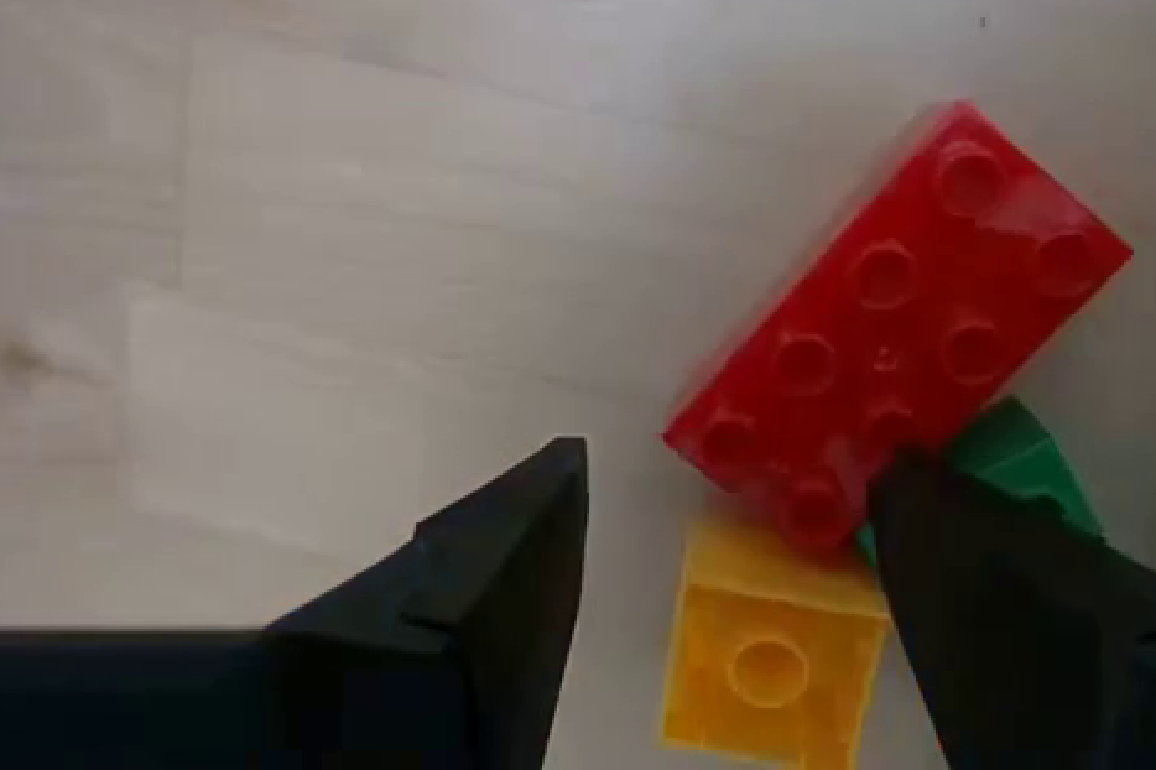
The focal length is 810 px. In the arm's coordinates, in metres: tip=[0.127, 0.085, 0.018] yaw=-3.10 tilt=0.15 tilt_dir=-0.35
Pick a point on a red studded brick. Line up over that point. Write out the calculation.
Red studded brick: pixel (894, 325)
Where the gripper would land: (739, 438)
Gap right in the picture ≈ 0.021 m
Gap up in the picture ≈ 0.017 m
Picture right, in the arm's axes = (cos(yaw), sin(yaw)) = (cos(-3.10), sin(-3.10)) = (-0.999, -0.042)
Picture up, in the arm's axes = (-sin(yaw), cos(yaw)) = (0.042, -0.999)
Move = gap right * picture right + gap up * picture up = 0.021 * (-0.999, -0.042) + 0.017 * (0.042, -0.999) = (-0.020, -0.018) m
Target = tip + move = (0.127, 0.085) + (-0.020, -0.018) = (0.107, 0.067) m
Distance to move = sqrt((-0.020)^2 + (-0.018)^2) = 0.027 m
Lined up to begin with (within 0.02 m)? 0.027 >= 0.02, so no
